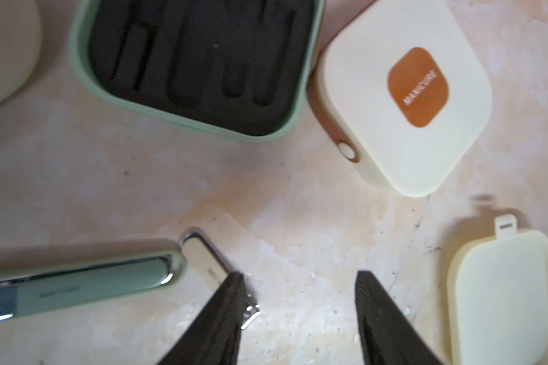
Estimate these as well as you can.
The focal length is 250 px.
<question>If the gripper slid straight sideways into the lid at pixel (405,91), which side of the lid, as the camera sees it, would take the hit, right or left?
a: left
b: right</question>
<answer>a</answer>
<question>After mirroring the image left-to-right, on which side of the gripper, left or right, would the lid sit?
a: left
b: right</question>
<answer>a</answer>
